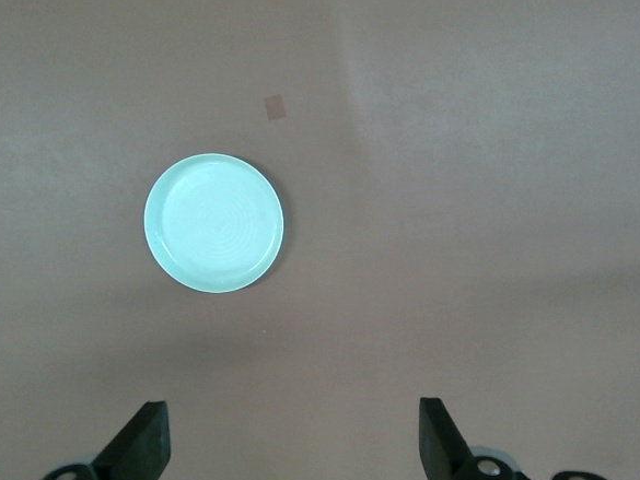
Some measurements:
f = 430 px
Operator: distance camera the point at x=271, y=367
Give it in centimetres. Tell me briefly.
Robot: Maybe 60.1 cm.
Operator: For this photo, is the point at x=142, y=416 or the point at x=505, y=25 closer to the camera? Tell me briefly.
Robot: The point at x=142, y=416.
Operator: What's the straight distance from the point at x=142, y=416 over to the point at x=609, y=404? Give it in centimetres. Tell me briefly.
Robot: Roughly 69.4 cm in a straight line.
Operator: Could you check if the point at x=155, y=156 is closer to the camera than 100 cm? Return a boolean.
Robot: True
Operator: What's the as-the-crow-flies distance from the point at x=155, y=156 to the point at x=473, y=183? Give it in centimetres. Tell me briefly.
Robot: About 42.4 cm, straight-line.
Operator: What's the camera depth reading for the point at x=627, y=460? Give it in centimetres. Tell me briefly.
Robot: Depth: 61.5 cm.
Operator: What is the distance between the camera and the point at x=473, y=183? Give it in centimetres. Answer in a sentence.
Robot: The point at x=473, y=183 sits about 56.5 cm away.
